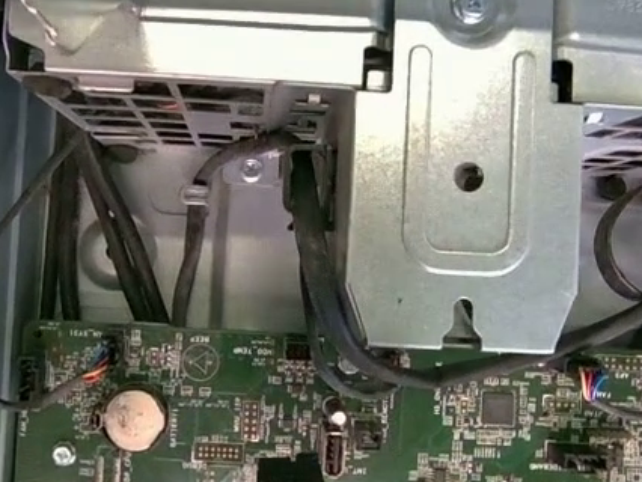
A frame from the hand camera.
Query: Depth ordering question: the metal drive cage at (463, 155) in front of the spot at pixel (299, 124) relative to the camera?
Result: Yes.
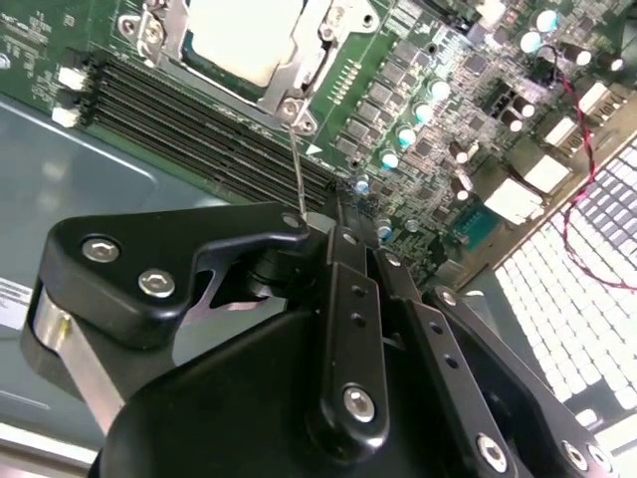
Query: Depth ordering question: the spot at pixel (262, 386) in front of the small square silvery-grey cpu at (243, 35) relative to the camera?
Result: Yes.
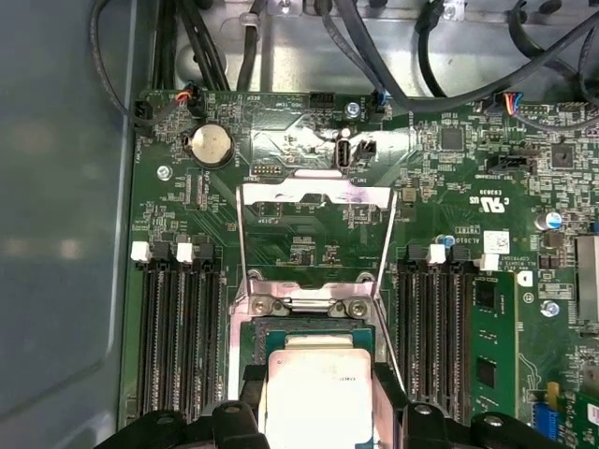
Query: Depth ordering question: the cpu at (318, 393) in front of the spot at pixel (155, 275) relative to the camera?
Result: Yes.
